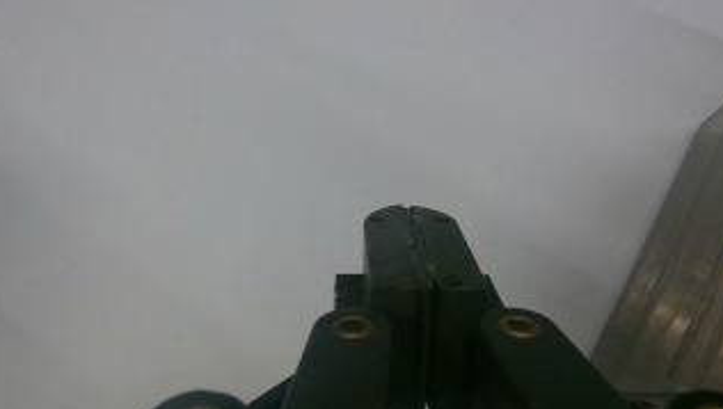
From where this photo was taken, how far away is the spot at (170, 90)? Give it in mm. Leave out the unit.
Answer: 250
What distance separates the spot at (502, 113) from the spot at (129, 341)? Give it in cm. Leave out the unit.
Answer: 19.3
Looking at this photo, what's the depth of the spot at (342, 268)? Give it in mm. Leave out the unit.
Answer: 211
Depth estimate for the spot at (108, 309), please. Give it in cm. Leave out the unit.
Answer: 21.3
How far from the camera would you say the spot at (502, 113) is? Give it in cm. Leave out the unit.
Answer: 23.1
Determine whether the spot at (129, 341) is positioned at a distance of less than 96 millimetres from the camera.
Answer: Nope.
